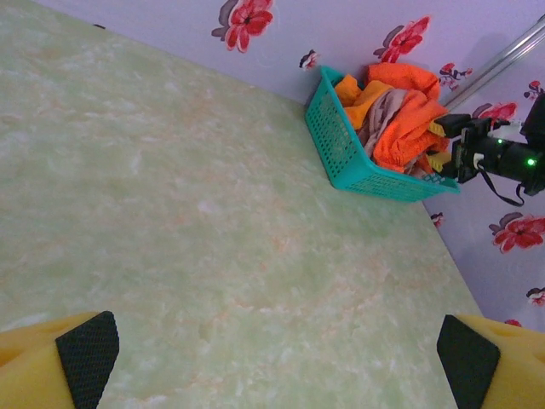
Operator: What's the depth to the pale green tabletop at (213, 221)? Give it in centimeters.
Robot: Depth: 42.7 centimeters.
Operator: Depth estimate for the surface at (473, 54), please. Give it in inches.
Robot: Depth: 30.1 inches.
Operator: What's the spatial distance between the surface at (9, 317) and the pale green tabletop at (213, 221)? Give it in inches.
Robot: 8.8 inches
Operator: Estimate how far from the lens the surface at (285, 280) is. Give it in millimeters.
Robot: About 446 millimeters.
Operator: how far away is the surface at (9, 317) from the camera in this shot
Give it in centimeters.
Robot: The surface at (9, 317) sits about 25.9 centimeters away.
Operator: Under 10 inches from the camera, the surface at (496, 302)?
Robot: No.
